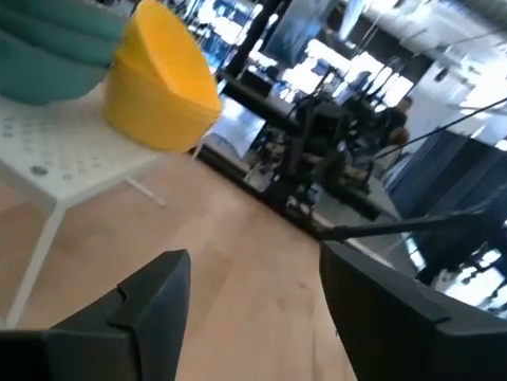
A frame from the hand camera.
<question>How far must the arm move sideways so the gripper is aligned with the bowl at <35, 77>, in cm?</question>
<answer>13.8 left</answer>
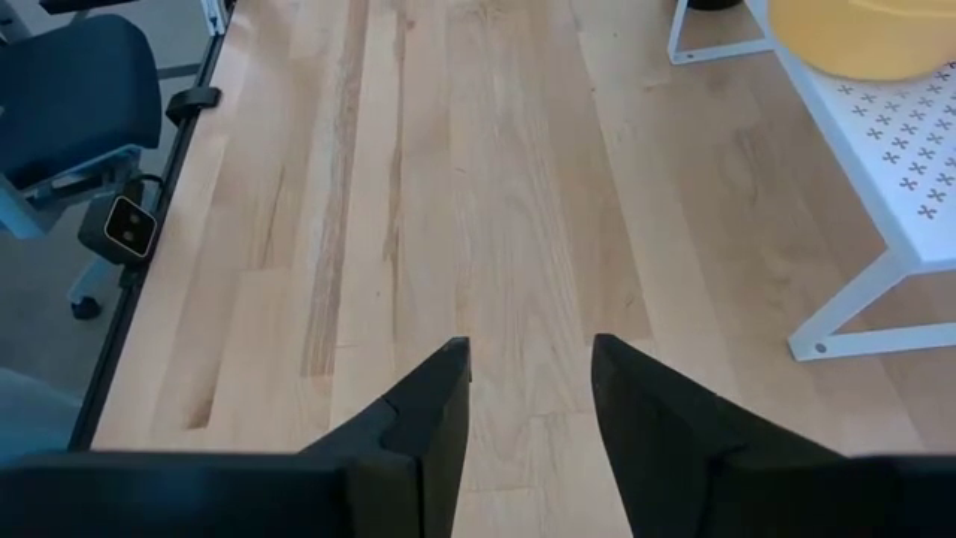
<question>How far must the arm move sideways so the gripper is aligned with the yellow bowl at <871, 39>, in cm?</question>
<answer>17.2 right</answer>
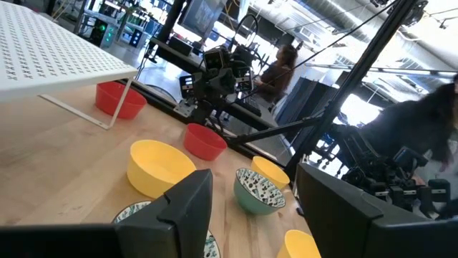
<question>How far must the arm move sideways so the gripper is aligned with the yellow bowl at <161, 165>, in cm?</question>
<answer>13.8 left</answer>
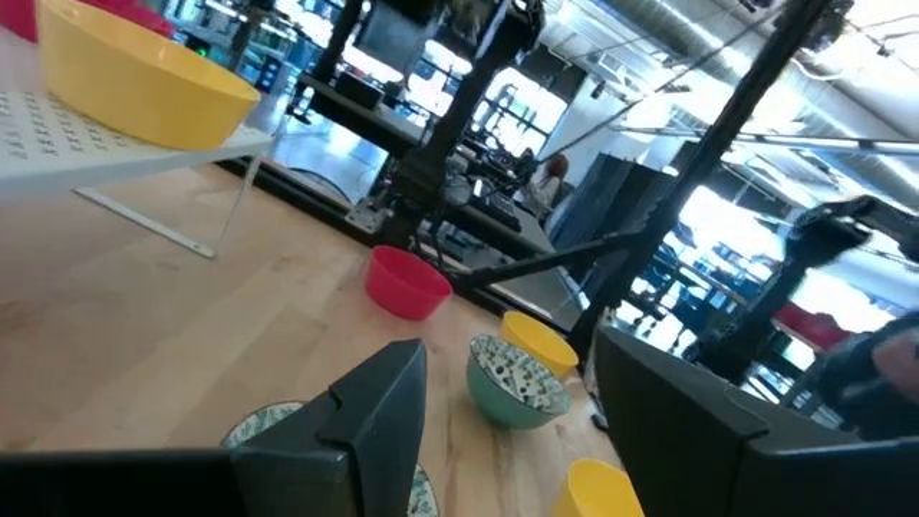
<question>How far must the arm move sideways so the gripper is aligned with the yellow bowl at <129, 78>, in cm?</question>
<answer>18.6 left</answer>
